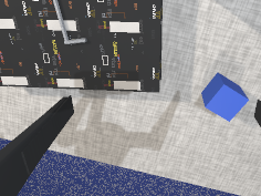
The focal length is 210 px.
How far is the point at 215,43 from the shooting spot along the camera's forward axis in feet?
0.731

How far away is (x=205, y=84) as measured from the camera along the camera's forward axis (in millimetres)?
252

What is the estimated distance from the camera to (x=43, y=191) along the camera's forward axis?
5.939 feet

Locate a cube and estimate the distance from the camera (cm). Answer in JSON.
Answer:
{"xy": [223, 96], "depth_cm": 21.8}

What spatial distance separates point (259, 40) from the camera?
21.0cm

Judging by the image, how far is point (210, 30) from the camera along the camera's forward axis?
0.216m

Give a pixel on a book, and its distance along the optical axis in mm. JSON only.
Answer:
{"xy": [89, 8], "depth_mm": 201}

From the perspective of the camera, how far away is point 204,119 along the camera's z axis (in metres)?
0.278

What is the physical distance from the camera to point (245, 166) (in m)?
0.303

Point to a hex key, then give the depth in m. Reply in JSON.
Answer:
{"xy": [61, 19], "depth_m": 0.210}
